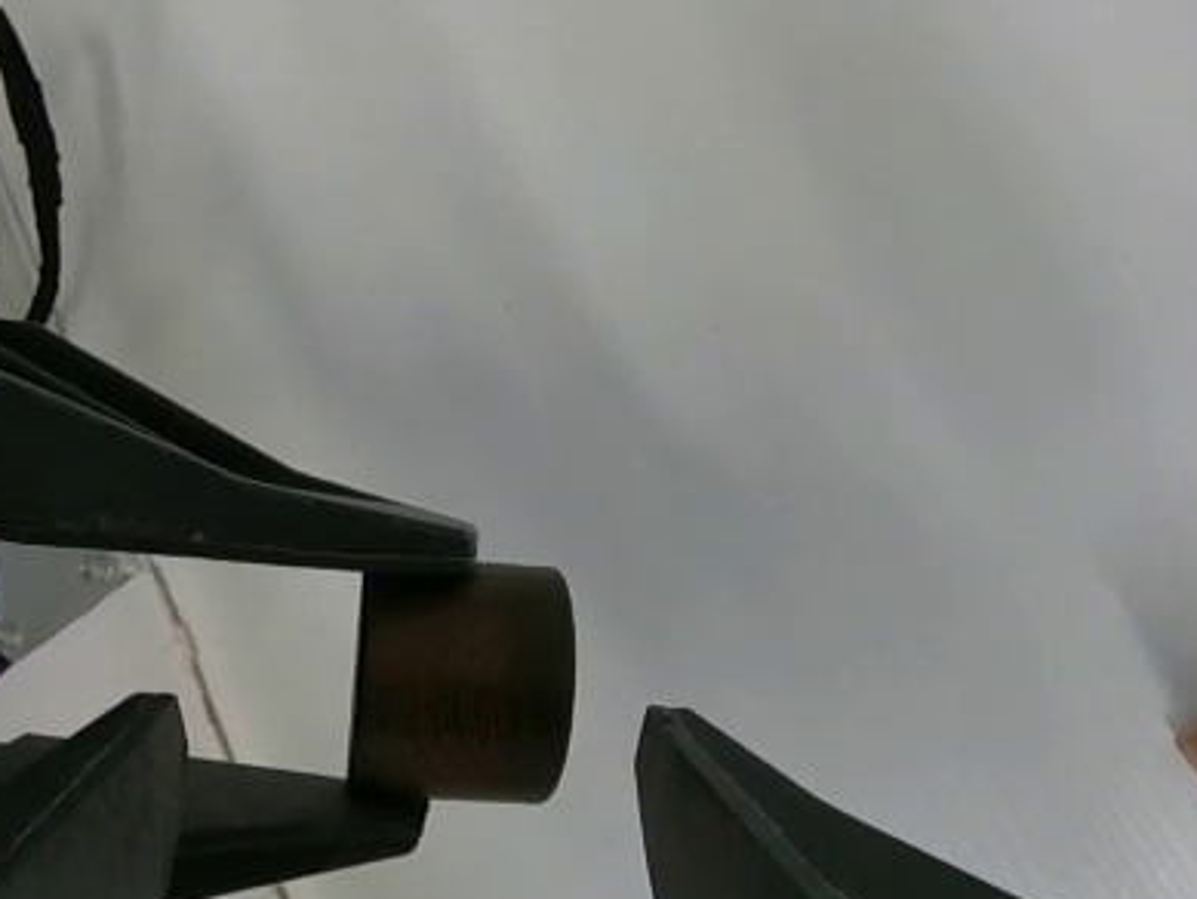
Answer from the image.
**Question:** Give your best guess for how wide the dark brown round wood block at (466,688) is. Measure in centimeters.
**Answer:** Approx. 2.9cm.

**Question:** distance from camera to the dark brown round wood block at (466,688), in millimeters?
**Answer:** Approx. 165mm.

